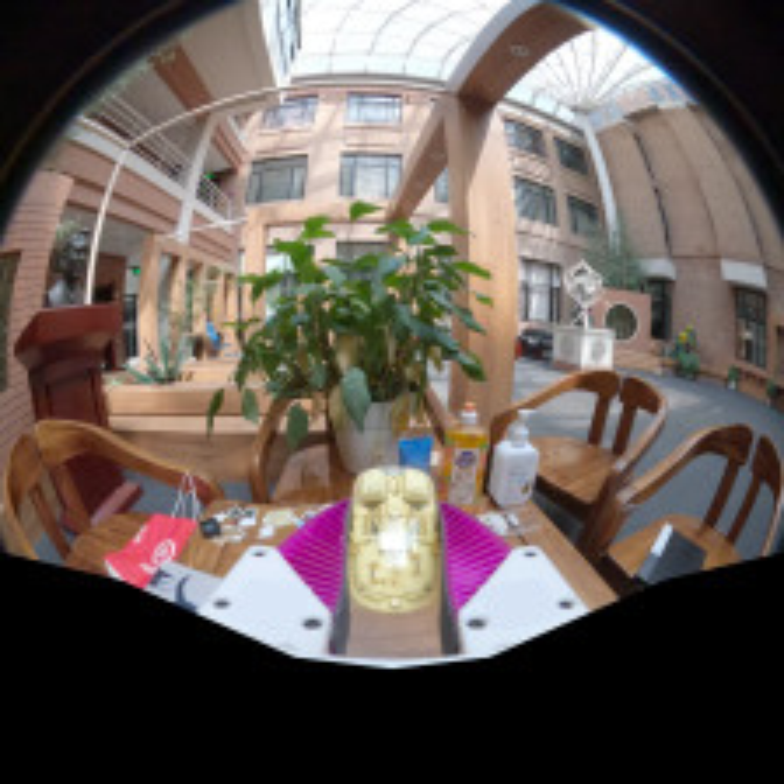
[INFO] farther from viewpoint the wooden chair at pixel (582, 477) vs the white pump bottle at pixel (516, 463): wooden chair
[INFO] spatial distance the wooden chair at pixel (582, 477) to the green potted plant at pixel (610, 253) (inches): 333.9
